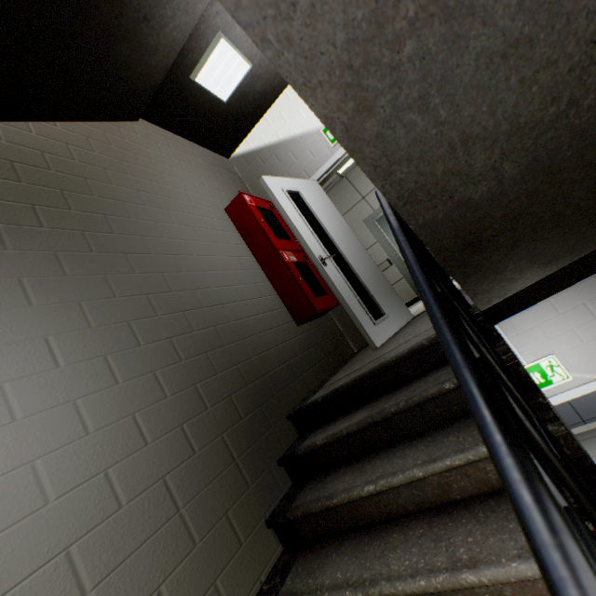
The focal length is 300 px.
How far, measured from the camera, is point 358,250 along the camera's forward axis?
348cm

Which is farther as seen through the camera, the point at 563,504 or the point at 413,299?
the point at 413,299

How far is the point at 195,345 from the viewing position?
1999 millimetres

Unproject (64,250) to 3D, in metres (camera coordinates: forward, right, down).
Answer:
(1.70, -1.33, -0.27)

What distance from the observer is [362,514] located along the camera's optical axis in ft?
4.61

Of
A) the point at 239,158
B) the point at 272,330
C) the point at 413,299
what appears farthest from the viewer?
the point at 413,299

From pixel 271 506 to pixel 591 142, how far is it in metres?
2.12

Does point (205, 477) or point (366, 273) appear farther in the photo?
point (366, 273)

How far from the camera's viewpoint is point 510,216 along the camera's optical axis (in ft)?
3.29

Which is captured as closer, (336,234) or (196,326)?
(196,326)

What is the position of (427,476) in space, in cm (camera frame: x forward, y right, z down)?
(123, 53, 73)

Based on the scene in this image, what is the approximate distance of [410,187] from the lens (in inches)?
31.9

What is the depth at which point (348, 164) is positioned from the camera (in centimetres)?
653

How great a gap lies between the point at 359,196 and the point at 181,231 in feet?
17.1

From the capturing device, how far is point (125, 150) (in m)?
2.67

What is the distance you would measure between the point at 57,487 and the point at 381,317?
2.61 meters

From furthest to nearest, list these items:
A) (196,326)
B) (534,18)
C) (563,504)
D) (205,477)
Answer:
(196,326), (205,477), (534,18), (563,504)

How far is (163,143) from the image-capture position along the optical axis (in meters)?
3.25

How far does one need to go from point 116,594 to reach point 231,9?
1739 millimetres

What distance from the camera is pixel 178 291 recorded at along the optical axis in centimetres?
217

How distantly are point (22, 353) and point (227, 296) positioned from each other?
4.66 ft

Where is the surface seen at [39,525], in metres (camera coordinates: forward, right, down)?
(1.04, -0.90, 0.80)

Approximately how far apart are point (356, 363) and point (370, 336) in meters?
0.28
